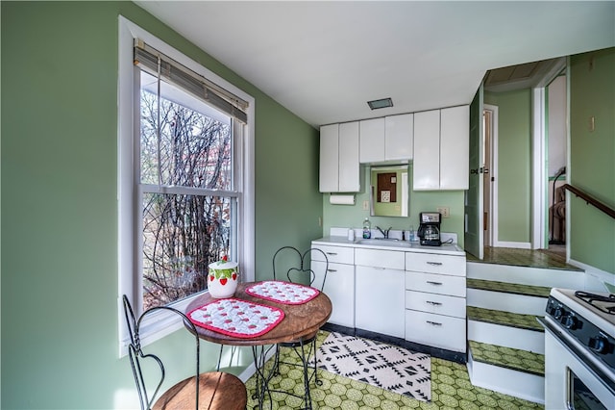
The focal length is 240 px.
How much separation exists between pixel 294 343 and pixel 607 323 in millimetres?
1458

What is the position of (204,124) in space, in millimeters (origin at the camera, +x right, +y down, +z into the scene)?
(-716, -556, 1664)

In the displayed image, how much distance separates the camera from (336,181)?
9.98ft

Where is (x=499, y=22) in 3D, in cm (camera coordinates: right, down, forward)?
(105, -100, 132)

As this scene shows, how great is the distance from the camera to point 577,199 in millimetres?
2184

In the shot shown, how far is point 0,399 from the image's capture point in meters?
0.79

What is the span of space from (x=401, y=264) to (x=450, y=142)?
4.41 feet

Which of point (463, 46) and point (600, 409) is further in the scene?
point (463, 46)

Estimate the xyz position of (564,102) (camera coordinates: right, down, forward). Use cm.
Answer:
(378, -150, 353)

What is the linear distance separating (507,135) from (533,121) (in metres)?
0.29

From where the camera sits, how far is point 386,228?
9.89 ft

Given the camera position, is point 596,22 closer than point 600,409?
No

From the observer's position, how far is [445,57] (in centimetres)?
165

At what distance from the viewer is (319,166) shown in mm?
3201

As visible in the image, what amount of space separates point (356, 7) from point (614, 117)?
215 cm

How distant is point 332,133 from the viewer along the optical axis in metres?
3.05

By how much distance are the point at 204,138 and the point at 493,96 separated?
3.94 m

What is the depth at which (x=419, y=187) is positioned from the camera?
2625mm

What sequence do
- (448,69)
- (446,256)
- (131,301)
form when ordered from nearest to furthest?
(131,301)
(448,69)
(446,256)

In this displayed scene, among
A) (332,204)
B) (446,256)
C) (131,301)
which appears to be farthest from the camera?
(332,204)

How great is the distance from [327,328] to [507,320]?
5.48 feet

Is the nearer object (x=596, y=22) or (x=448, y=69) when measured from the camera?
(x=596, y=22)

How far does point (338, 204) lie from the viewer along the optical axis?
327 cm
